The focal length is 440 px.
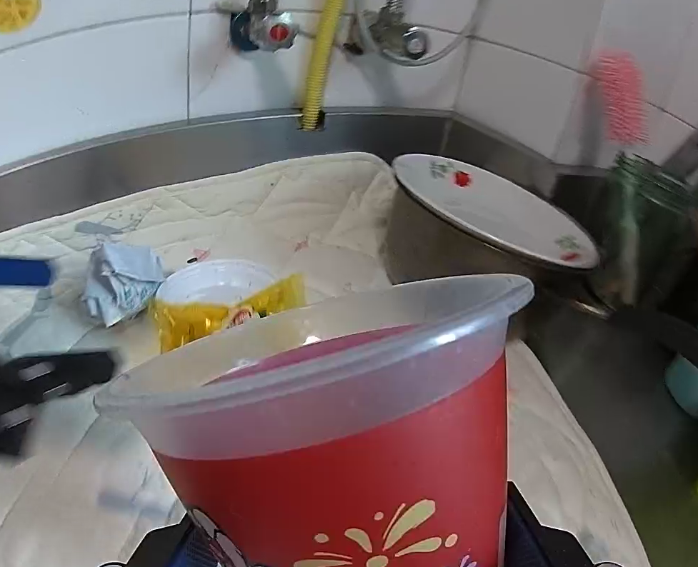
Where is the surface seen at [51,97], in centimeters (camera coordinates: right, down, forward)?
(-25.5, -17.9, 29.7)

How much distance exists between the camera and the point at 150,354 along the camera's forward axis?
0.950ft

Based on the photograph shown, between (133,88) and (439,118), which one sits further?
(439,118)

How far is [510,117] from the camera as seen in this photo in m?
0.459

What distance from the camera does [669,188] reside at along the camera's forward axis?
13.72 inches

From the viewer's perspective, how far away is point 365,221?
1.538 ft

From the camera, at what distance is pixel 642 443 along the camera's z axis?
11.17 inches

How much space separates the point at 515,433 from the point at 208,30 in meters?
0.420

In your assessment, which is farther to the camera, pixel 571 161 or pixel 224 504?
pixel 571 161

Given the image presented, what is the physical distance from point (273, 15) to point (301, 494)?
0.365m

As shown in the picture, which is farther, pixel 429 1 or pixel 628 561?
pixel 429 1

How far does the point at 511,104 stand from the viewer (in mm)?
451

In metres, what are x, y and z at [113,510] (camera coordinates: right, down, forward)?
(-0.131, 0.117, 0.192)

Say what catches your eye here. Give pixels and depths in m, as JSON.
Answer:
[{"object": "red cup", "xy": [344, 461], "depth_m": 0.056}]

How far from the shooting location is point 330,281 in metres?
0.381

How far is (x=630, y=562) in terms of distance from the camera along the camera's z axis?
19.2cm

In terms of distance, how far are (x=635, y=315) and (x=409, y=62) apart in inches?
12.55

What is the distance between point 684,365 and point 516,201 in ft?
0.763
